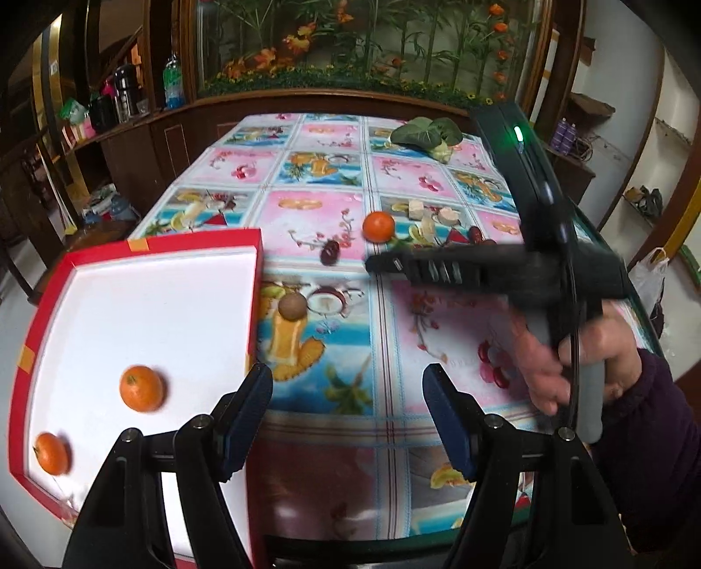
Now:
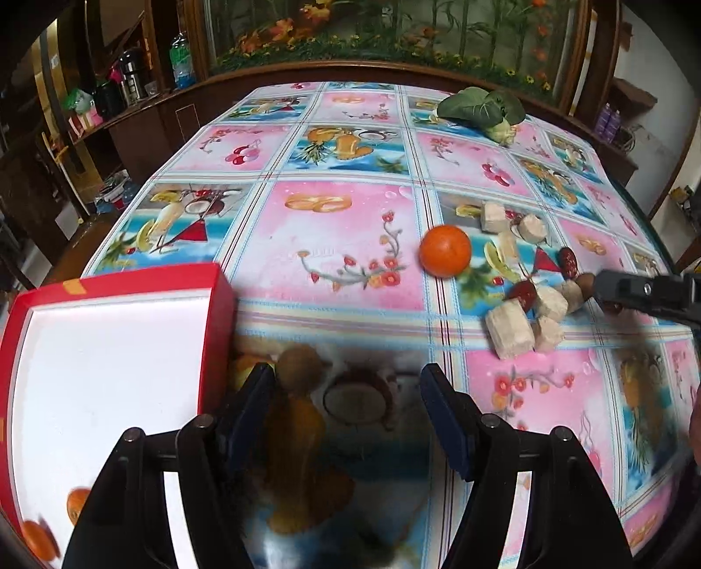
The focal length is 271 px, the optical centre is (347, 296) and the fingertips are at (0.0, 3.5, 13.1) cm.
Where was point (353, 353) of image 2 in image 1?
[322, 280]
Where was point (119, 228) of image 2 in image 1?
[154, 216]
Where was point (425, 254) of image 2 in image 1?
[365, 228]
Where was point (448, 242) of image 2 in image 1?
[378, 220]
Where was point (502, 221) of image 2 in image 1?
[421, 210]
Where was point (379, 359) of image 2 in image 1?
[337, 282]
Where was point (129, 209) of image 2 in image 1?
[159, 204]
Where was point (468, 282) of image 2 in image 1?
[395, 246]
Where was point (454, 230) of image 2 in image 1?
[382, 213]
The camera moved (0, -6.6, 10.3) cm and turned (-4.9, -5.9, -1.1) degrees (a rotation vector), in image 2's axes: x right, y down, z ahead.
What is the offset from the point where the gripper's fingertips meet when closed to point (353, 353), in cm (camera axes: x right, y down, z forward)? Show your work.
In image 1: (322, 280)
Lens distortion: small
With the camera's turn undone = (322, 280) rotated by (4.9, 5.9, 1.1) degrees = (350, 256)
Parallax in y = 256 - 353 = -97 px
Pixels from centre = 256 - 296 = -40 px
Depth = (focal length · move down - pixels from centre · move ahead) / parallax = (271 · (-6.6) - (-40) · 10.3) / (-97) = (-1788.6 - (-412)) / (-97) = -1376.6 / (-97) = 14.2 cm
Right of the camera = (x - centre x) · depth / focal length = (353 - 347) · 14.2 / 271 = 0.3 cm
Down from the camera = (y - centre y) · depth / focal length = (353 - 296) · 14.2 / 271 = 3.0 cm
From the fingertips = (right, down, depth) - fingertips = (0.3, 3.0, 14.2) - (0.0, 3.5, 13.1) = (0.3, -0.5, 1.1) cm
If I closed now, would that point be between the fingertips? maybe
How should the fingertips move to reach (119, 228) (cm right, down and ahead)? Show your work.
In image 1: (154, 216)
Lens distortion: too large to triangulate
Depth by eye ≈ 18.6 cm
Right of the camera ≈ -22.0 cm
Down from the camera ≈ -6.5 cm
From the fingertips = (right, down, depth) - fingertips = (-22.0, -6.5, 18.6) - (0.0, 3.5, 13.1) = (-22.0, -10.0, 5.5) cm
If I closed now, would that point be between the fingertips? no
